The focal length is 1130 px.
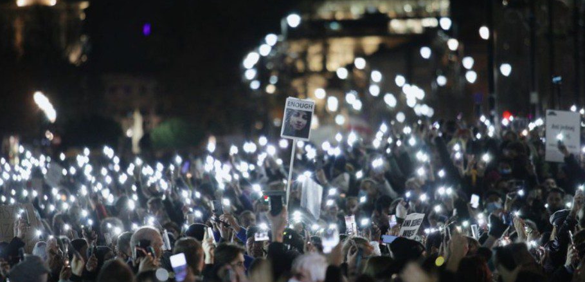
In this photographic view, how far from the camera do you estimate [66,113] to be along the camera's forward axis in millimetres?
66894

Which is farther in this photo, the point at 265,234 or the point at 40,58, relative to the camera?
the point at 40,58

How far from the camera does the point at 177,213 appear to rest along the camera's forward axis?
14.4 metres

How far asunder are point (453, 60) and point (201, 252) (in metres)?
22.9

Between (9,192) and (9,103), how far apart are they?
38248 mm

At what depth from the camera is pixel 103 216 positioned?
14733mm

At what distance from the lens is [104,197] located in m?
17.3

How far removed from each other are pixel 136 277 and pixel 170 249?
288 cm

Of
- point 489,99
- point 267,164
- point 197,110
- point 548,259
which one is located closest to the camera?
point 548,259

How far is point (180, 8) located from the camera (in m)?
64.8

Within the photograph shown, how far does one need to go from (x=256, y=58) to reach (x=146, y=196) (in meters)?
25.8

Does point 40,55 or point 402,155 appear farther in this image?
point 40,55

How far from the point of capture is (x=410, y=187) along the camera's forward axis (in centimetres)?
1445

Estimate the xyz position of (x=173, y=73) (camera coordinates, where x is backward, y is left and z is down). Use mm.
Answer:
(-68543, 7209, -4100)

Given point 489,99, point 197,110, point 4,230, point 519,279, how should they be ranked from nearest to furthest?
point 519,279
point 4,230
point 489,99
point 197,110

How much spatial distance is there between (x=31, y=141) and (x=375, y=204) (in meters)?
43.4

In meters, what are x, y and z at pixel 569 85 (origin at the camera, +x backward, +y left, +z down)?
(-35.34, -8.62, -1.73)

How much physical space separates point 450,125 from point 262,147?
4470mm

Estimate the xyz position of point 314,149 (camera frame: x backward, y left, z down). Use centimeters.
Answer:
(-2091, -40, 15)

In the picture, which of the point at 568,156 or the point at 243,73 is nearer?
the point at 568,156

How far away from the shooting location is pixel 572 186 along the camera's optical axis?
1472cm

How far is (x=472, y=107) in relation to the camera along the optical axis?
6548cm

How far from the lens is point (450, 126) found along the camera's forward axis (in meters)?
18.8
